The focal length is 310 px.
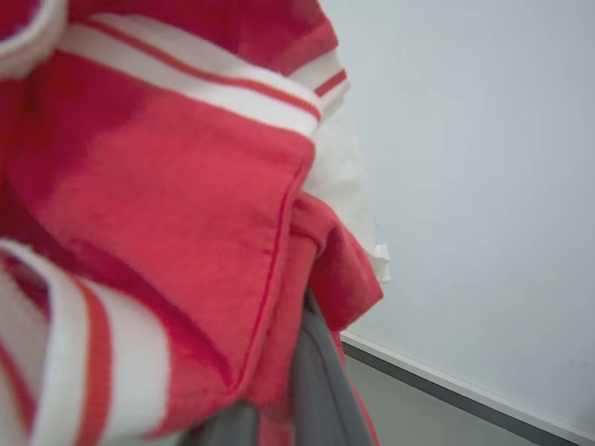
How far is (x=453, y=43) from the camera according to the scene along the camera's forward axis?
1.455 ft

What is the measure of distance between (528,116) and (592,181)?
0.117m

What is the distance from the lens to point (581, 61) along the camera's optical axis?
0.371 m

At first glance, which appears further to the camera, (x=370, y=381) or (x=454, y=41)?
(x=370, y=381)

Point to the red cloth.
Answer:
(154, 205)

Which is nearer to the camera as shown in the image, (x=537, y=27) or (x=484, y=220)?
(x=537, y=27)

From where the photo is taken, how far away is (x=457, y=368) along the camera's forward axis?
613 millimetres

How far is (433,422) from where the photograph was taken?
57.0cm

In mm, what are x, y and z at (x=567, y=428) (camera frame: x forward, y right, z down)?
(504, 481, 364)

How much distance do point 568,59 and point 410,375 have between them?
2.057ft

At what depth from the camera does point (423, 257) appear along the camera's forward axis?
579mm

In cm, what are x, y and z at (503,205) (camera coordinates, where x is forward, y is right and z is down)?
(47.2, 31.2, -2.6)

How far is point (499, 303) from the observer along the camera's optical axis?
0.522 meters

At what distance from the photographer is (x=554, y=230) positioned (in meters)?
0.441

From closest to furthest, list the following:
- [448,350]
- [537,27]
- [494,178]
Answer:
[537,27] < [494,178] < [448,350]

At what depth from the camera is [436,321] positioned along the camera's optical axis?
1.995 feet

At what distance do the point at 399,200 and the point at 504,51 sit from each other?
0.836ft

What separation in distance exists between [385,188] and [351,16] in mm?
289
